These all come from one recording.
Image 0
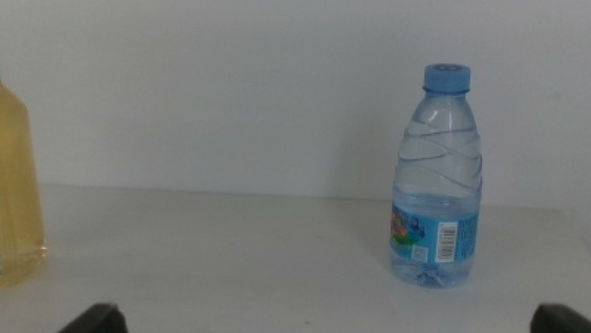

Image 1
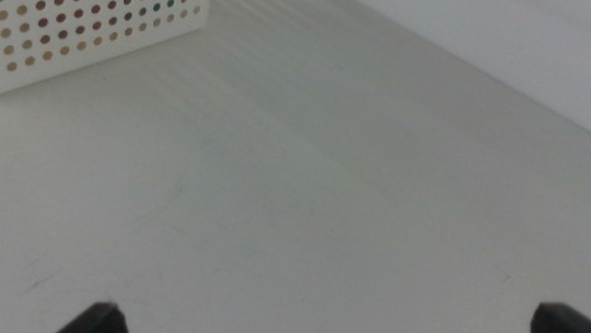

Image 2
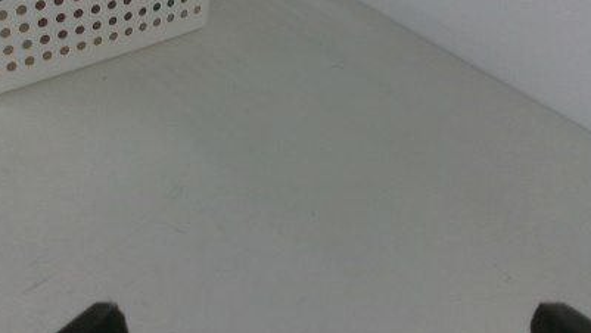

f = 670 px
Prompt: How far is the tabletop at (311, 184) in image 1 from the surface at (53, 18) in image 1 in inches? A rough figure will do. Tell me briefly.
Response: Straight line: 10 in.

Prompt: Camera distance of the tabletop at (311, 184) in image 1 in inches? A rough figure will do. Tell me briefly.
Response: It's roughly 21 in from the lens.

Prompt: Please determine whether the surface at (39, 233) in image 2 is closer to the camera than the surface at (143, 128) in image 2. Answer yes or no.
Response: Yes.

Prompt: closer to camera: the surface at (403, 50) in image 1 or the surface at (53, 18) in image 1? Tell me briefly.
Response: Closer: the surface at (53, 18) in image 1

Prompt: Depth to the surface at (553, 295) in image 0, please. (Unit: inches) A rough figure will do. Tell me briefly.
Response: I'd estimate 20 in.

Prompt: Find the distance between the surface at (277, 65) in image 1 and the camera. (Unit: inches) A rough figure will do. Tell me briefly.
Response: Roughly 26 in.

